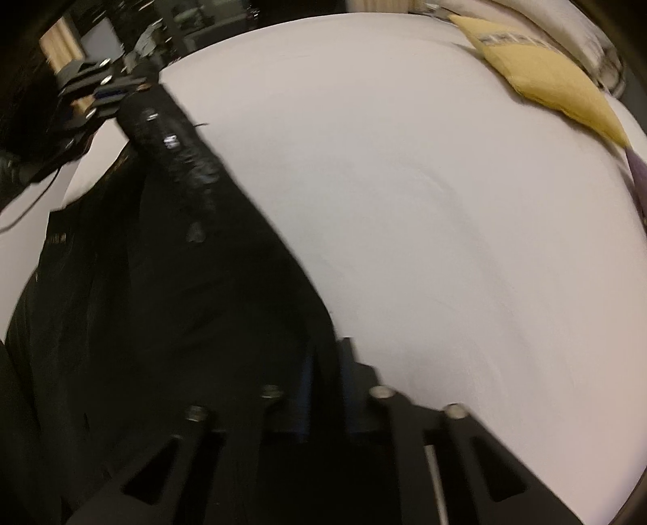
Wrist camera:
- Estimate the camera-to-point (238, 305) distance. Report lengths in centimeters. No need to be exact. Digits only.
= 17
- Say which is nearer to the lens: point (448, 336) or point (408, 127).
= point (448, 336)
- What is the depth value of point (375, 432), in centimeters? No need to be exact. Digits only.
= 6
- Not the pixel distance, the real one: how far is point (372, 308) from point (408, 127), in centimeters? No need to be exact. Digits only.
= 20
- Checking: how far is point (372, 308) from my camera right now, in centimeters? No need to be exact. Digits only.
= 16
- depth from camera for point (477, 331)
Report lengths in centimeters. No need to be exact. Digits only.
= 14
